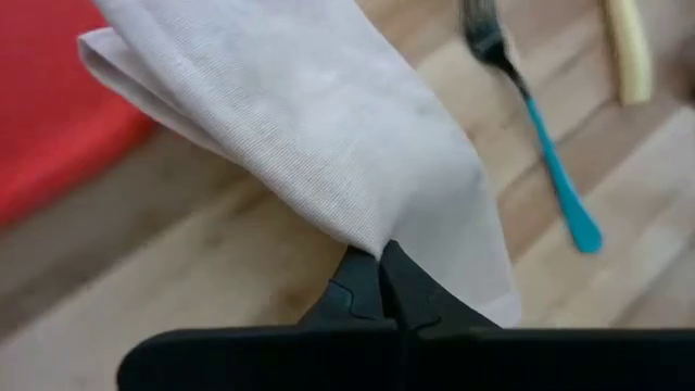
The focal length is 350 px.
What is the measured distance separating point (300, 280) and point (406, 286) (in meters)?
0.114

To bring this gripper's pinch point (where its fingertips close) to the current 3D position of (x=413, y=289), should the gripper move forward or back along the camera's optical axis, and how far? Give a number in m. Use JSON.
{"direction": "back", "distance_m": 0.037}

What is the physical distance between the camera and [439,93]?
0.658ft

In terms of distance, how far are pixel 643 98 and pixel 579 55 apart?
0.204ft

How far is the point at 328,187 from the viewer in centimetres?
11.1

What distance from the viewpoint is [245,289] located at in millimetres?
172

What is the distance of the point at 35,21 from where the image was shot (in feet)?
0.464

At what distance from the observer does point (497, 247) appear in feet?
0.581

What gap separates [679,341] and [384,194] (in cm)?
9.1

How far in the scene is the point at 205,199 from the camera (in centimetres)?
16.5

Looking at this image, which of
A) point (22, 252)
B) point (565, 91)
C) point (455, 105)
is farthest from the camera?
point (565, 91)

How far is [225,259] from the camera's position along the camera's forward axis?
0.169 meters

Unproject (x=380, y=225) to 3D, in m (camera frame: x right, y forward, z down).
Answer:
(0.010, 0.112, 0.009)

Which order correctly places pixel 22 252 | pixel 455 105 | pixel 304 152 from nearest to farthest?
pixel 304 152, pixel 22 252, pixel 455 105

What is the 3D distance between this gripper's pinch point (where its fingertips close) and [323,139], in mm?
44

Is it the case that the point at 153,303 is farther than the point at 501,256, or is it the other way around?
the point at 501,256

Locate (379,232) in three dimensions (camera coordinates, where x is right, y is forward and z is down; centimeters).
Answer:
(0.9, 11.0, 1.1)

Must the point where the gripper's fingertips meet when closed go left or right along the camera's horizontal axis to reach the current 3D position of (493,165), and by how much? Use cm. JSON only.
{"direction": "right", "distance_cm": 7.7}

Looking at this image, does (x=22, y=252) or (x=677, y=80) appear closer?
(x=22, y=252)

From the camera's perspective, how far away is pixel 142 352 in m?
0.035

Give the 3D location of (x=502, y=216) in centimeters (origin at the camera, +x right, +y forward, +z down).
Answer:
(9.4, 21.7, 1.1)

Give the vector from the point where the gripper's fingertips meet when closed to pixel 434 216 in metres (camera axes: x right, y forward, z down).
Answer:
(0.026, 0.038, -0.011)

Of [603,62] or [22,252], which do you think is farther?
[603,62]

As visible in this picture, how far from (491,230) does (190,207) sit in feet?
0.472

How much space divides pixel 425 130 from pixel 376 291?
0.088m

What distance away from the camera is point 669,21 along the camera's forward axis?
0.256 metres
